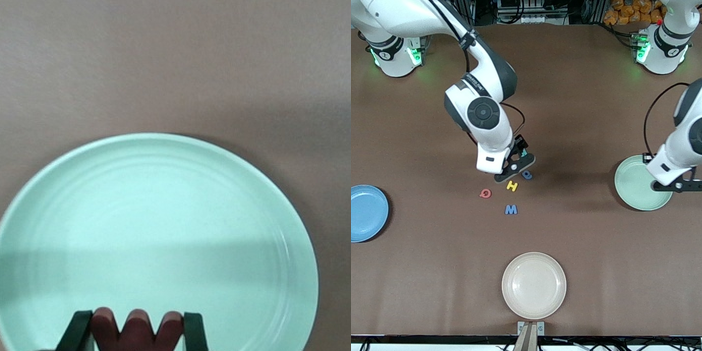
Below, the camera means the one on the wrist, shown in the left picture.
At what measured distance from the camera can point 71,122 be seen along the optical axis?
244 mm

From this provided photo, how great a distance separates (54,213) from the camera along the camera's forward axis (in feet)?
0.808

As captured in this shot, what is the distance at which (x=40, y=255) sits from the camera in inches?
9.93

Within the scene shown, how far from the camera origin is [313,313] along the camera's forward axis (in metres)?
0.235

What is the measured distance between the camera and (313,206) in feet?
0.830

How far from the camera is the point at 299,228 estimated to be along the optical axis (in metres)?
0.227

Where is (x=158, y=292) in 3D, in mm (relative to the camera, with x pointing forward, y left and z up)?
(259, 12, -78)

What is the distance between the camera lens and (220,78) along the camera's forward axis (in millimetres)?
239

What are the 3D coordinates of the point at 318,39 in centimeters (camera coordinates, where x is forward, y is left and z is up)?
(23.4, -8.2, 7.9)

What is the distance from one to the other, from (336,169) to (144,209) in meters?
0.122

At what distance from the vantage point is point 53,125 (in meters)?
0.245

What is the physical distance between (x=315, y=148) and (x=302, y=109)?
25 mm

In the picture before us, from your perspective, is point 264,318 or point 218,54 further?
point 264,318

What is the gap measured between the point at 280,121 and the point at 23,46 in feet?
0.527

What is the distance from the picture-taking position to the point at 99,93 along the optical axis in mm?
241

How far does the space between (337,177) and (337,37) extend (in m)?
0.082

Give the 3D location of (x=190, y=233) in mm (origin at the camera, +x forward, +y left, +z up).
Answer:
(251, -10, -37)

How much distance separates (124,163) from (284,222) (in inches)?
3.98

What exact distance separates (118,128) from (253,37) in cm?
9.6
